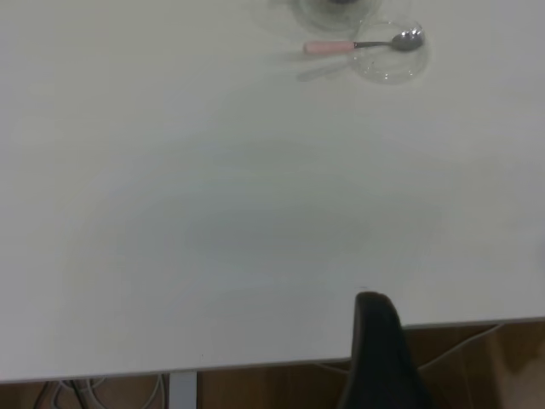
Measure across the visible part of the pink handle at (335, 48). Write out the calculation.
Actual size: about 5.6 cm
Opposite edges: (303, 48), (353, 48)
Apparent size = 353 - 303 = 50 px
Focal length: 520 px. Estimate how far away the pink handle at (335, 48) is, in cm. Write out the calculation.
Distance from the camera = focal length * actual size / apparent size = 520 * 5.6 / 50 = 58.2 cm
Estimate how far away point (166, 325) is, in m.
0.455
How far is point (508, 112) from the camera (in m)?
0.547
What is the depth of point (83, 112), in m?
0.548
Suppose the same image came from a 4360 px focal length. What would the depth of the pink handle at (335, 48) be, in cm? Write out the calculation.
Distance from the camera = focal length * actual size / apparent size = 4360 * 5.6 / 50 = 488.3 cm
